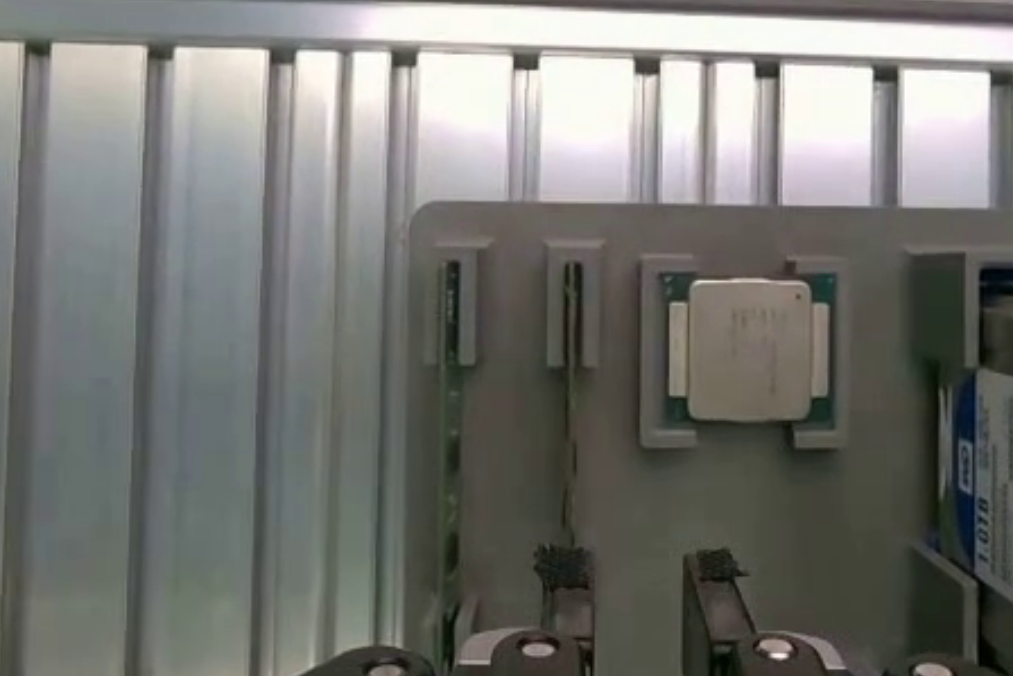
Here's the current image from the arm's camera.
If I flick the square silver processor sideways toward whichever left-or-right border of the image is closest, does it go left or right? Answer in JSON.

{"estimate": "right"}

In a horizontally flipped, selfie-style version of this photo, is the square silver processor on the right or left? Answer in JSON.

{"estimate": "left"}

